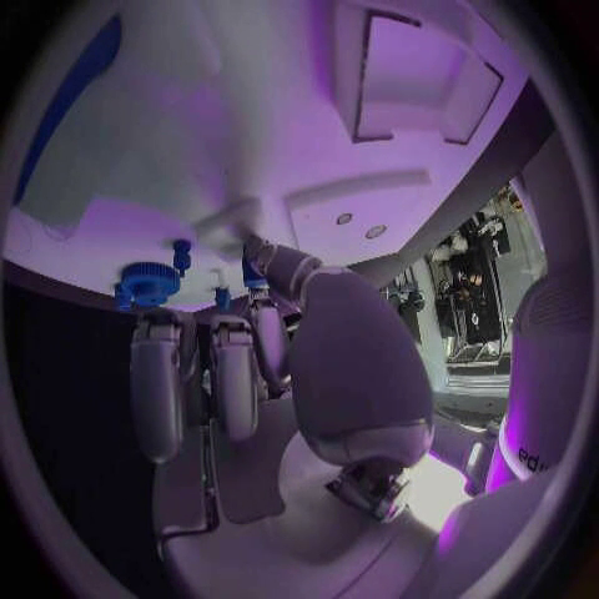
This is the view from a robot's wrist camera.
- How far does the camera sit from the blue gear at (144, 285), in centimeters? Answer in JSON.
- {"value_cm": 12.3}
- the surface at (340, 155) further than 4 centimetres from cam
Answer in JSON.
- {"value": true}
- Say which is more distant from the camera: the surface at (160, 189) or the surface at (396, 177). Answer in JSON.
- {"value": "surface at (396, 177)"}
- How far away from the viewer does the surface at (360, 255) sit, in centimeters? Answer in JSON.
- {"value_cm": 21.3}
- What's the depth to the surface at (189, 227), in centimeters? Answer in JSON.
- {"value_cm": 10.2}
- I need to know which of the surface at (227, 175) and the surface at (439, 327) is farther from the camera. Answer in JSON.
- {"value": "surface at (439, 327)"}
